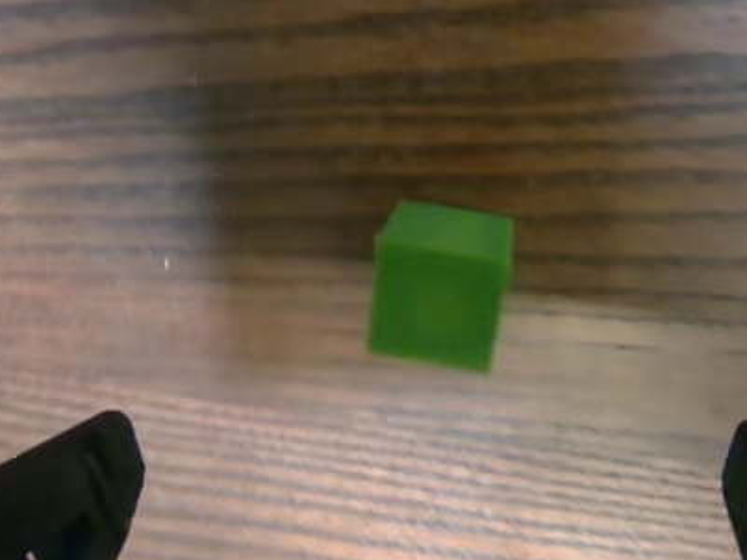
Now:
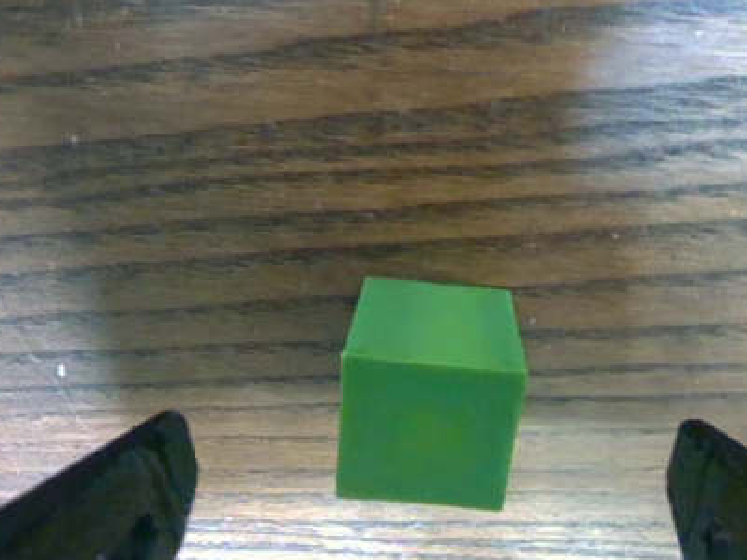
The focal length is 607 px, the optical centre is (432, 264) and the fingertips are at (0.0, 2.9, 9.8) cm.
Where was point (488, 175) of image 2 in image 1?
[498, 124]
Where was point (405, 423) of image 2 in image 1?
[418, 295]
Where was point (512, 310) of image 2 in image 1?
[510, 229]
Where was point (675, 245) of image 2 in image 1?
[643, 189]
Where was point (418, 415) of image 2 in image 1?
[428, 289]
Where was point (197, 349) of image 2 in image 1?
[270, 252]
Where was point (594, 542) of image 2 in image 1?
[575, 443]
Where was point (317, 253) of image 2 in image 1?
[366, 179]
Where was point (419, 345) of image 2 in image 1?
[432, 239]
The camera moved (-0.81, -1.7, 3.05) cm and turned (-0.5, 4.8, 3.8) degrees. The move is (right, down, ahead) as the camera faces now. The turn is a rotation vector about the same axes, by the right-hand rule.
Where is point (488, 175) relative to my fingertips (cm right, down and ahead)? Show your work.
Match in image 1: (498, 124)
Lens distortion: small
Corrected for the turn = (498, 124) rotated by (0.5, -4.8, -3.8) degrees = (437, 117)
Disparity in y = 117 − 175 = -58 px
Pixels from centre = 117 − 264 = -147 px
Depth = (focal length × move down − pixels from centre × move ahead) / disparity = (607 × (-1.7) − (-147) × 3.05) / (-58) = (-1031.9 − (-448.35)) / (-58) = -583.55 / (-58) = 10.1 cm
Right of the camera = (x − centre x) × depth / focal length = (488 − 432) × 10.1 / 607 = 0.9 cm
Down from the camera = (y − centre y) × depth / focal length = (175 − 264) × 10.1 / 607 = -1.5 cm
From the fingertips = (right, down, depth) − fingertips = (0.9, -1.5, 10.1) − (0.0, 2.9, 9.8) = (0.9, -4.4, 0.3) cm
Between the fingers? no
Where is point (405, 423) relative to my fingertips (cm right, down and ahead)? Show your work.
Match in image 1: (418, 295)
Lens distortion: small
Corrected for the turn = (418, 295) rotated by (0.5, -4.8, -3.8) degrees = (369, 292)
Disparity in y = 292 − 423 = -131 px
Pixels from centre = 292 − 264 = 28 px
Depth = (focal length × move down − pixels from centre × move ahead) / disparity = (607 × (-1.7) − 28 × 3.05) / (-131) = (-1031.9 − 85.4) / (-131) = -1117.3 / (-131) = 8.5 cm
Right of the camera = (x − centre x) × depth / focal length = (405 − 432) × 8.5 / 607 = -0.4 cm
Down from the camera = (y − centre y) × depth / focal length = (423 − 264) × 8.5 / 607 = 2.2 cm
From the fingertips = (right, down, depth) − fingertips = (-0.4, 2.2, 8.5) − (0.0, 2.9, 9.8) = (-0.4, -0.7, -1.3) cm
Between the fingers? maybe
